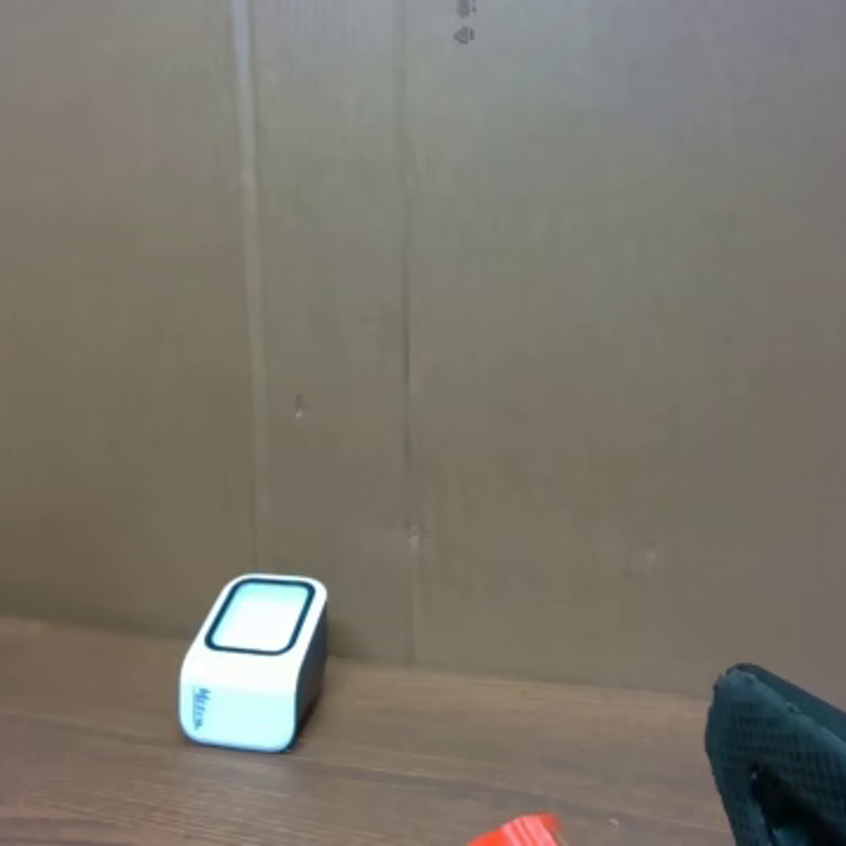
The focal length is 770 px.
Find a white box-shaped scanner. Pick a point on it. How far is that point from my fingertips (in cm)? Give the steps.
Where the fingertips would meet: at (346, 700), depth ~ 9.5 cm
White box-shaped scanner: at (252, 666), depth ~ 55.0 cm
Ahead = object depth - fingertip depth = 55.0 - 9.5 = 45.5 cm
Right of the fingertips ~ -6.9 cm
Down from the fingertips ~ 14.3 cm
Straight-line distance = sqrt(ahead**2 + right**2 + down**2) = sqrt(45.5**2 + (-6.9)**2 + 14.3**2) = 48.2 cm
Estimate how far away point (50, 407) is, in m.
0.782
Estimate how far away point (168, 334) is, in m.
0.720
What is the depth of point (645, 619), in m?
0.612
